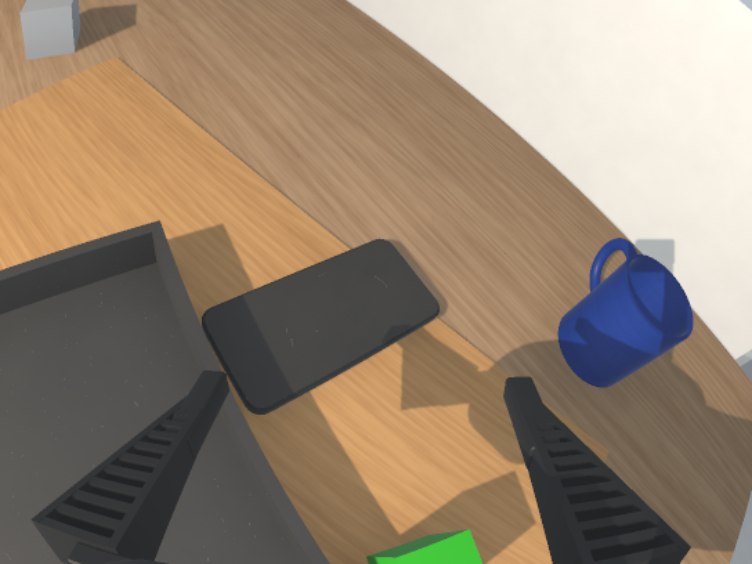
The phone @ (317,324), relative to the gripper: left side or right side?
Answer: Left
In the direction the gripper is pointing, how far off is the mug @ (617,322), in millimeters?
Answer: Roughly 126 mm
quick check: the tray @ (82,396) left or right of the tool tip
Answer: Left
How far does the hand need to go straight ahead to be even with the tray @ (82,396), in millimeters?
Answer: Roughly 35 mm
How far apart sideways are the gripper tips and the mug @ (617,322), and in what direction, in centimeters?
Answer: 15.9 cm right
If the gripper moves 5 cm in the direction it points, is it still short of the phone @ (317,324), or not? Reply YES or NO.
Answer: YES
